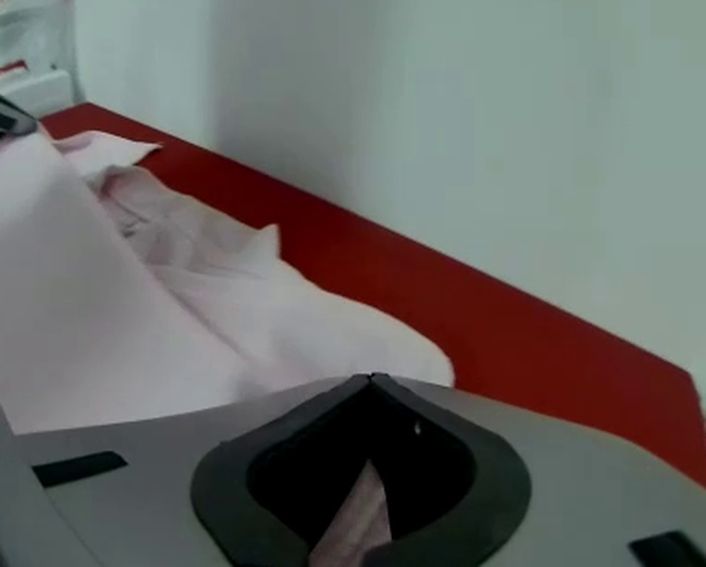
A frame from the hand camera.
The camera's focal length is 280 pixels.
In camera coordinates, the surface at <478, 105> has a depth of 16 cm.
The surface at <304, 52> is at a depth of 19 cm.
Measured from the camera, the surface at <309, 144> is 24 cm away.
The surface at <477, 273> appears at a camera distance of 23 cm.
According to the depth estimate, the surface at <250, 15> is 18 cm from the camera.
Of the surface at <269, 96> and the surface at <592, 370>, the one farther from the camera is the surface at <269, 96>.
